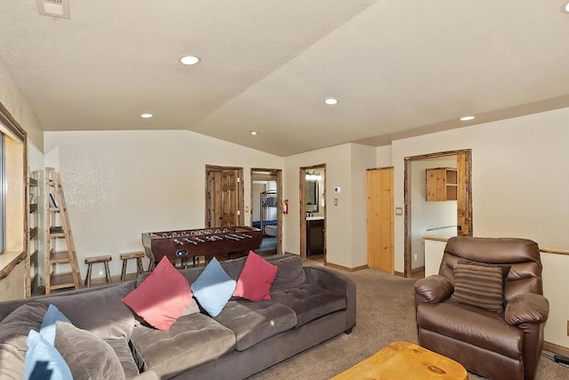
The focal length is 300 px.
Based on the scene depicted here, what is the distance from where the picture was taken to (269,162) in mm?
6944

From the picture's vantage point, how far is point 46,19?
1837mm

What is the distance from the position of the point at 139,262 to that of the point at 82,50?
3.79 meters

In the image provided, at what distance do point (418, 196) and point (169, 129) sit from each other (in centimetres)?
478

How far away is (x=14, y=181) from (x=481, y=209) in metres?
5.54

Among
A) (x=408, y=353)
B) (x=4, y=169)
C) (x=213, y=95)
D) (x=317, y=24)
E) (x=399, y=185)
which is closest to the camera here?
(x=408, y=353)

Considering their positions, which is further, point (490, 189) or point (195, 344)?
point (490, 189)

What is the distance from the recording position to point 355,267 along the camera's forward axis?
18.2 feet

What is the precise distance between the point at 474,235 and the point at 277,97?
334 cm

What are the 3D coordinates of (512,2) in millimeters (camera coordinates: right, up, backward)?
(1466, 1203, -1924)

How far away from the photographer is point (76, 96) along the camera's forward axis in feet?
10.8

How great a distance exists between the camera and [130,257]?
4.93 meters

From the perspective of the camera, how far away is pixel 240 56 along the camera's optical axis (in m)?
2.70

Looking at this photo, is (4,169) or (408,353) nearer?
(408,353)

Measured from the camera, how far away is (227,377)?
2.09 m

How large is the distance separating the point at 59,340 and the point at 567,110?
199 inches

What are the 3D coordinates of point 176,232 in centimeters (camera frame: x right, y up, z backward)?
(-182, -72, -500)

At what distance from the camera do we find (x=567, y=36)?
2185 millimetres

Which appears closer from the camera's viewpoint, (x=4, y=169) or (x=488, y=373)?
(x=488, y=373)

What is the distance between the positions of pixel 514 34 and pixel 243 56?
2136mm

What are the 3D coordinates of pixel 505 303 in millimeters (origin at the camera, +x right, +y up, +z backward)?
(1905, -980, -2550)

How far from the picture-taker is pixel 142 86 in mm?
3185

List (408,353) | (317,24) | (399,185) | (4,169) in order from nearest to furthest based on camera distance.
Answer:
(408,353) → (317,24) → (4,169) → (399,185)
